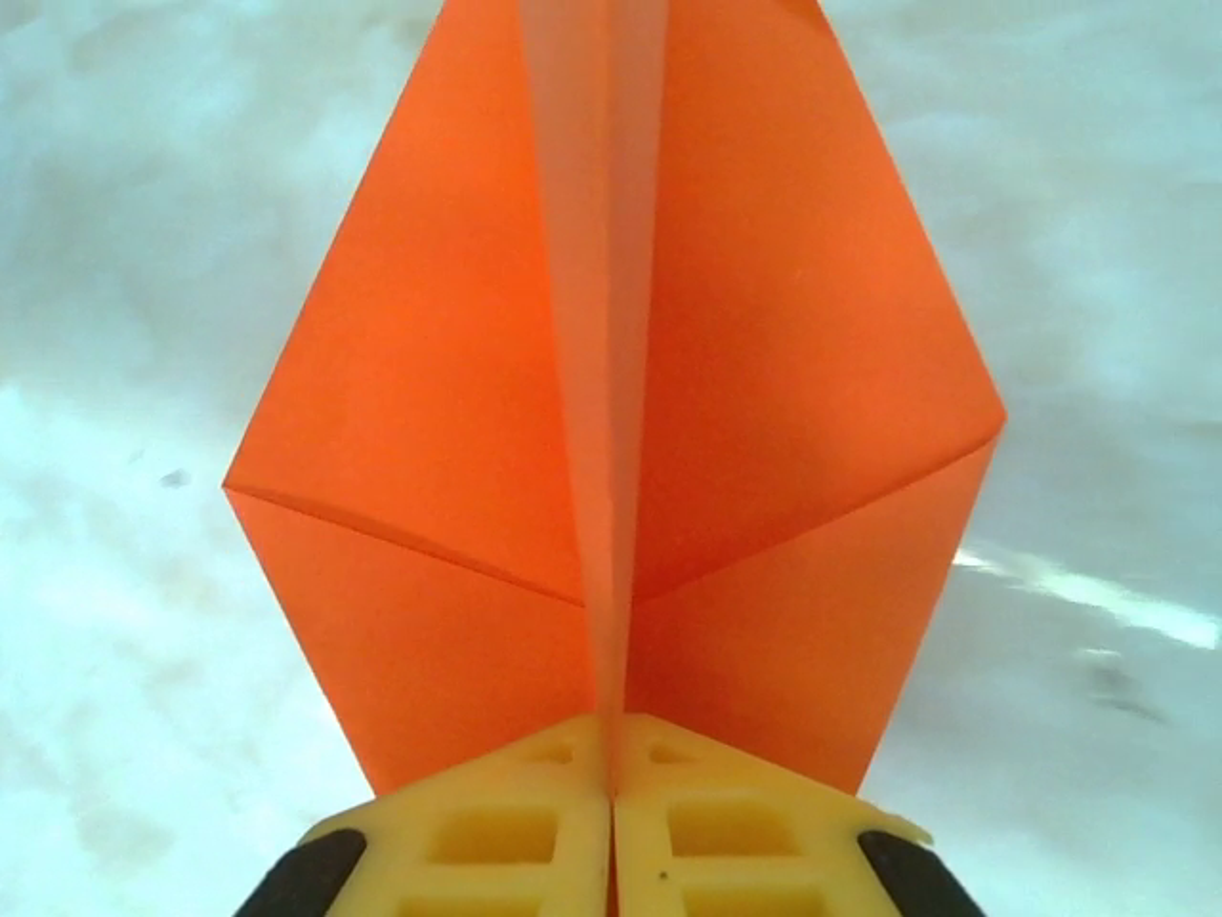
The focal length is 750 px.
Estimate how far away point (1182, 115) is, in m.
0.123
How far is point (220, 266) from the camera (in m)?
0.150
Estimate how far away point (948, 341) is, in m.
0.090
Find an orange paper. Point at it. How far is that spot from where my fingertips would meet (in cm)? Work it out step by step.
Where the fingertips would meet: pixel (616, 750), depth ~ 9.3 cm
Orange paper: pixel (524, 335), depth ~ 8.8 cm
Ahead = object depth - fingertip depth = 8.8 - 9.3 = -0.5 cm
Right of the fingertips ~ -1.1 cm
Down from the fingertips ~ -5.1 cm
Total distance = sqrt(ahead**2 + right**2 + down**2) = sqrt((-0.5)**2 + (-1.1)**2 + (-5.1)**2) = 5.2 cm
